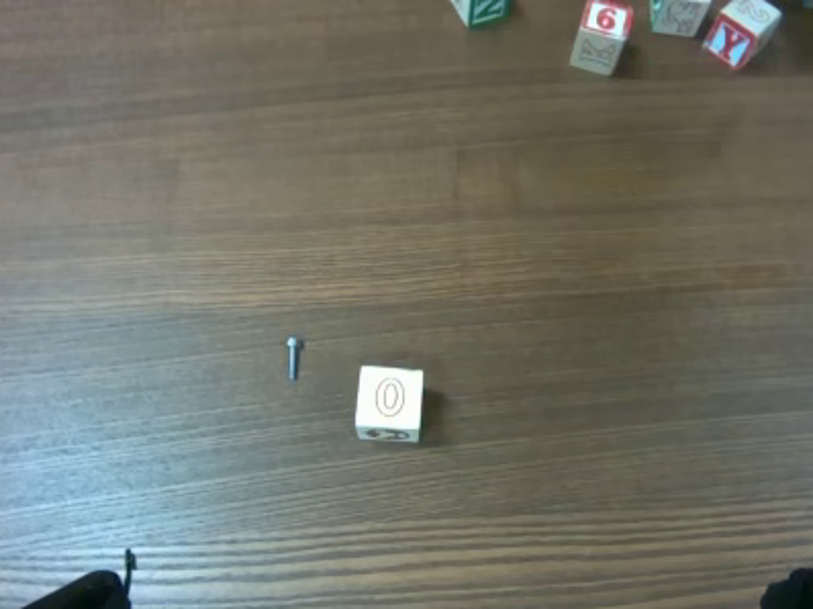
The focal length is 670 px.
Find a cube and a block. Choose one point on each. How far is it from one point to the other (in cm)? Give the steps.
Cube: pixel (738, 37), depth ≈ 42.9 cm
Block: pixel (389, 399), depth ≈ 31.6 cm
Offset in the image plane ≈ 31.6 cm
Depth offset = 42.9 - 31.6 = 11.3 cm
Straight-line distance = sqrt(offset in the image plane^2 + depth offset^2) = sqrt(31.6^2 + 11.3^2) = 33.6 cm
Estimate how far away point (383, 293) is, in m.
0.368
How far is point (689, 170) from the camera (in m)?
0.413
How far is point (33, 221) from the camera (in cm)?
36.8
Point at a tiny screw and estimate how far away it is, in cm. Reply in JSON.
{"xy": [293, 340], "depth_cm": 34.9}
